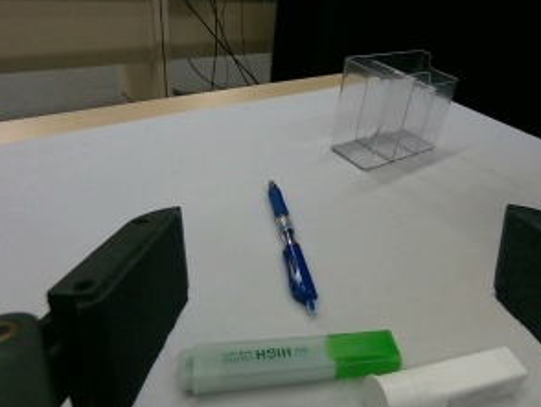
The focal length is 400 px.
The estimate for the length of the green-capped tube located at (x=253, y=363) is one hundred twenty-one millimetres.
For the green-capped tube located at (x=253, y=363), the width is twenty-three millimetres.
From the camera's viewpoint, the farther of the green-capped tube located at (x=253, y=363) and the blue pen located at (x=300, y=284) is the blue pen.
